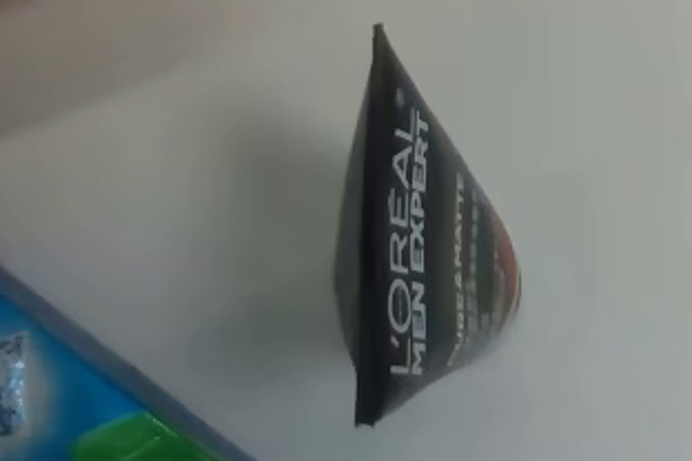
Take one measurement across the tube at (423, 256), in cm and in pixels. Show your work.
Physical size ~ 7.6 cm
Opposite edges: (389, 41), (443, 378)
Size in the image = sqrt((443 - 389)**2 + (378 - 41)**2) = 341 px
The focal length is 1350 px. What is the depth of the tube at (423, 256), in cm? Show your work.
Depth = focal length * physical size / size in the image = 1350 * 7.6 / 341 = 30.1 cm
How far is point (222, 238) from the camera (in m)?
0.39
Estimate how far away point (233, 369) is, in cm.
38.0
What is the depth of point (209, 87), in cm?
39.3
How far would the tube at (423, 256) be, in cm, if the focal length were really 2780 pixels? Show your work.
Depth = focal length * physical size / size in the image = 2780 * 7.6 / 341 = 62.0 cm
